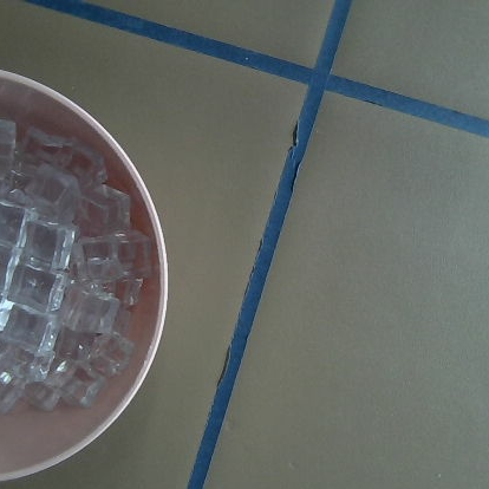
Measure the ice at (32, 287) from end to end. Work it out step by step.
Actual size ≈ 3.0 cm
Edge pixels: (10, 282), (62, 294)
Size in the image = √((62 - 10)² + (294 - 282)²) = 53 px
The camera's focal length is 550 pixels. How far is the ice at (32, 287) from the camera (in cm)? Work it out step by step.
Depth = focal length × actual size / size in the image = 550 × 3.0 / 53 = 31.1 cm
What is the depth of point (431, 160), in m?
0.345
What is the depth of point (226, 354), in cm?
35.8
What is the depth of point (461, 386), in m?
0.356
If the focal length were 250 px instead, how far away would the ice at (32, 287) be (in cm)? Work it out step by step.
Depth = focal length × actual size / size in the image = 250 × 3.0 / 53 = 14.2 cm
